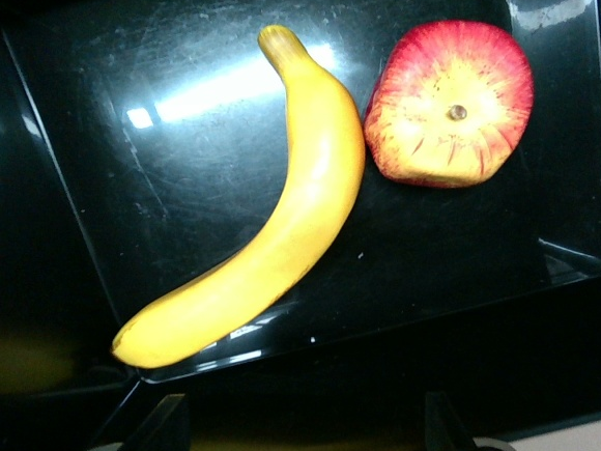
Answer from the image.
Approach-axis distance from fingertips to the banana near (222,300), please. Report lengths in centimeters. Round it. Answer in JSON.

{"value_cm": 3}

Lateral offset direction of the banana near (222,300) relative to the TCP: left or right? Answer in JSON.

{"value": "left"}

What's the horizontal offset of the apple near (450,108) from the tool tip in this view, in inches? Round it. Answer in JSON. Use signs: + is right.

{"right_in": 2}

